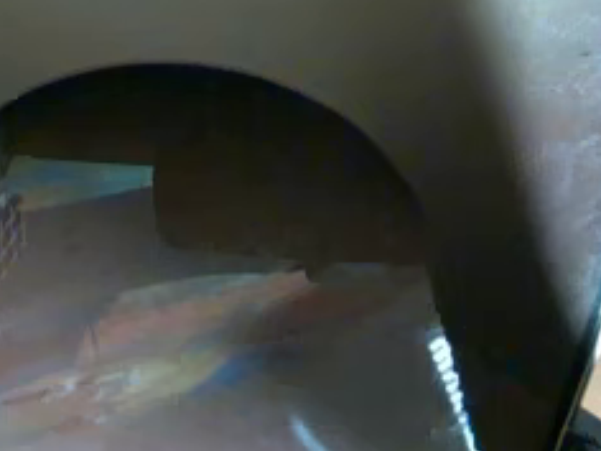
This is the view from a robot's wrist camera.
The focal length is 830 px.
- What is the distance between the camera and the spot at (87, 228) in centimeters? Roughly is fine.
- Approx. 8cm
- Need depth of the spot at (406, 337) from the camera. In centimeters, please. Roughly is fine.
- Approx. 9cm
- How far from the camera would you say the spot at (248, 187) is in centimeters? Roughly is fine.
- Approx. 8cm
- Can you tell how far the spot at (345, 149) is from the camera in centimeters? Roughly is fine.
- Approx. 8cm
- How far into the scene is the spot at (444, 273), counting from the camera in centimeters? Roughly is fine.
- Approx. 8cm
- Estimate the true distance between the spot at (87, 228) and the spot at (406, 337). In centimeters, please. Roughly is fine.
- Approx. 3cm
